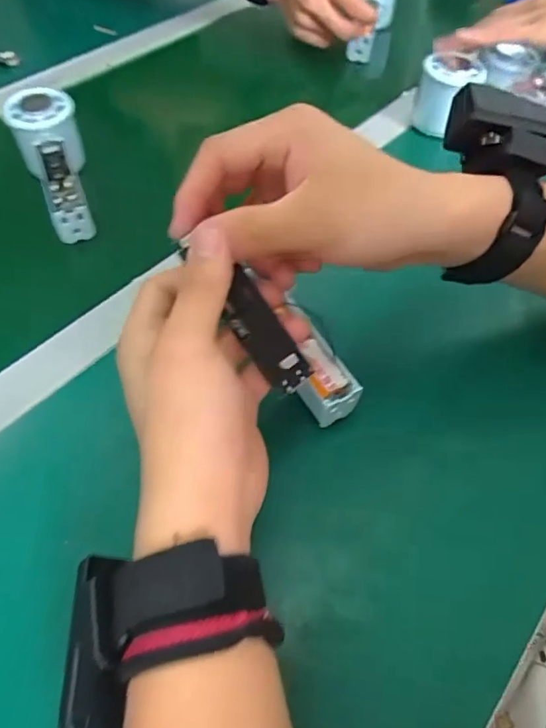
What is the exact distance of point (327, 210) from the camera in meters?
0.23

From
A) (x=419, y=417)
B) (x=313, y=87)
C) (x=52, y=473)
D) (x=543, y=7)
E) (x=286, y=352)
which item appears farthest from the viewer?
(x=313, y=87)

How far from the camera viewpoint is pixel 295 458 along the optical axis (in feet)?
0.98

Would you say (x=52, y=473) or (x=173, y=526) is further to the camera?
(x=52, y=473)

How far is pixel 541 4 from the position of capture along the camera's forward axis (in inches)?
16.97

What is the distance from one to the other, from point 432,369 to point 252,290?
18.2 cm

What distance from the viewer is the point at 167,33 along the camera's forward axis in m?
0.68

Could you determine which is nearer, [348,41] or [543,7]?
[543,7]

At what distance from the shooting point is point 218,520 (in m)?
0.20

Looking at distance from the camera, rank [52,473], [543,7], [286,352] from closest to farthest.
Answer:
[286,352], [52,473], [543,7]

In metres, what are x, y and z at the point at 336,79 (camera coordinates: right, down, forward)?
(0.090, -0.402, 0.727)

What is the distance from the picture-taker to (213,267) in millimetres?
223

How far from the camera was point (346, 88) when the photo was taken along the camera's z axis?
2.419ft

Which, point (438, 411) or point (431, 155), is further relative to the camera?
point (431, 155)

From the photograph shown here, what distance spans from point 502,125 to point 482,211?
0.173 ft

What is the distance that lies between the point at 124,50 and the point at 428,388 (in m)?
0.58

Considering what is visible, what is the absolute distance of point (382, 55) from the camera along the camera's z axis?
0.72 metres

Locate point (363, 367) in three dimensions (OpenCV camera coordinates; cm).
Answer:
(6.5, 0.3, 37.1)

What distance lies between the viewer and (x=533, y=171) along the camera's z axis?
10.53 inches

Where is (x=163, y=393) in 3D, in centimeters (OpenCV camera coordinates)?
(-4.4, 1.2, 20.6)

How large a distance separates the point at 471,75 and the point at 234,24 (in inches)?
14.18

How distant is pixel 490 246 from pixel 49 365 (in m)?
0.29

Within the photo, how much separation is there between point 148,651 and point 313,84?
753 millimetres
